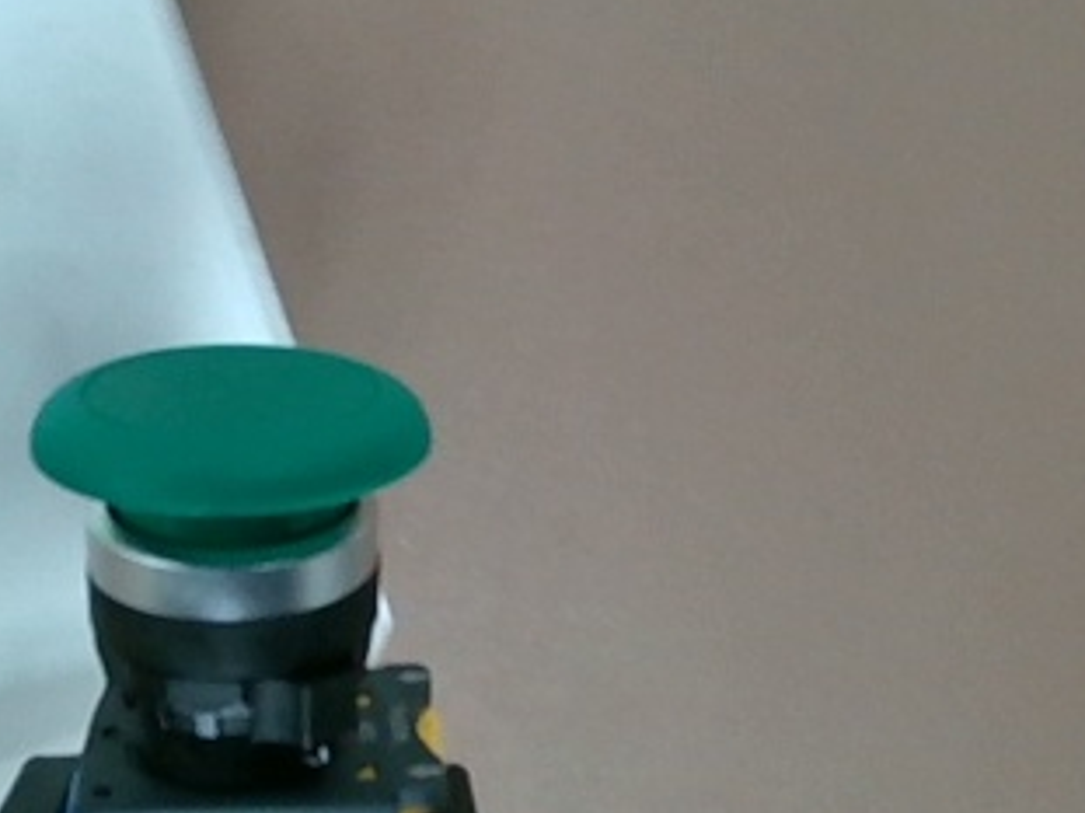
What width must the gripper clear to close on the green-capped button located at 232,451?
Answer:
1.5 in
